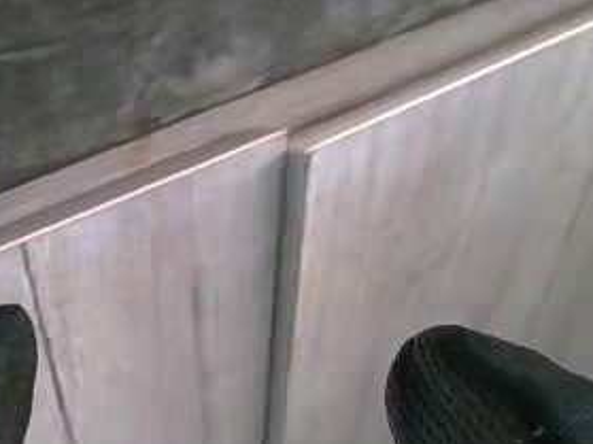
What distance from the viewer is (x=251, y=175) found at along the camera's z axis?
223 mm

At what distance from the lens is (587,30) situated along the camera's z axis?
0.285 meters

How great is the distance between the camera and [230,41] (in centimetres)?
19.4

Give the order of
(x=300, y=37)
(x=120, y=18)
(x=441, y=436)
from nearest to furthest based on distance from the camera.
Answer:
(x=441, y=436), (x=120, y=18), (x=300, y=37)

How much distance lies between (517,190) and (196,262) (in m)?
0.136

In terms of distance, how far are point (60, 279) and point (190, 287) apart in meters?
0.043

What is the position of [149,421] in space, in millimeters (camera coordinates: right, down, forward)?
(-45, 61, 257)

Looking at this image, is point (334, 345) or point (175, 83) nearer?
point (175, 83)

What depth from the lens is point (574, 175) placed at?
0.338 metres

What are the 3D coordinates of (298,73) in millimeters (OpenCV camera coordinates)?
(0, -36, 215)

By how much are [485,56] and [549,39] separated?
0.025 m

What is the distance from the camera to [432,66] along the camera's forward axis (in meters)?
0.250

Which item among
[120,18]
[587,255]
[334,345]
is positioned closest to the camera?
[120,18]

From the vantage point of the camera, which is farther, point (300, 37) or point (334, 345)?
point (334, 345)

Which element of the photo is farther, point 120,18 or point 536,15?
point 536,15

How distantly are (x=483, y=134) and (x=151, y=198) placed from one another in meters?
0.121

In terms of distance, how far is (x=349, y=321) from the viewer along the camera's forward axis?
29.4 cm

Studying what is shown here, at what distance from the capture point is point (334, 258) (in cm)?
26.5

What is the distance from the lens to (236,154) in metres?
0.216

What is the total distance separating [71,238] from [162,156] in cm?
2.9

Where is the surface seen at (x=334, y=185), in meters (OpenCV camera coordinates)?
(0.010, -0.010, 0.245)

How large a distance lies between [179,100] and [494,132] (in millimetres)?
125

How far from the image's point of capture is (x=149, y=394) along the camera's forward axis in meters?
0.249
